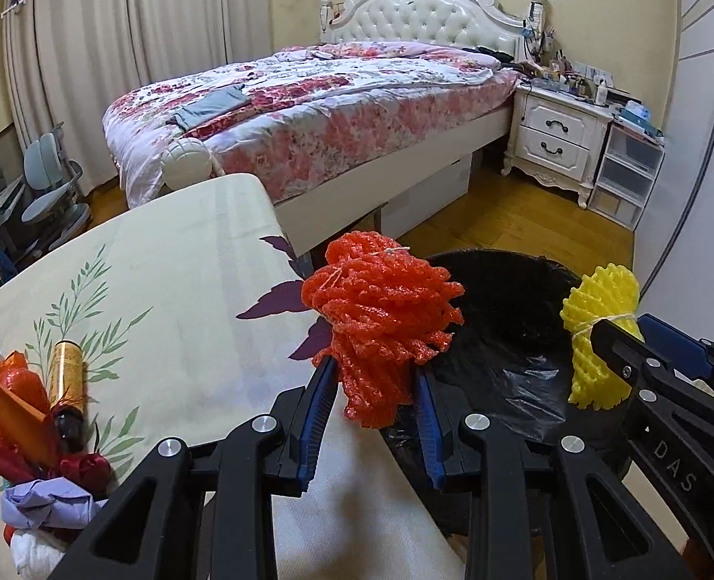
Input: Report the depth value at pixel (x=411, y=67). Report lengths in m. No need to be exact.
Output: 1.03
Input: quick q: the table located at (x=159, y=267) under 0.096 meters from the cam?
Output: Nope.
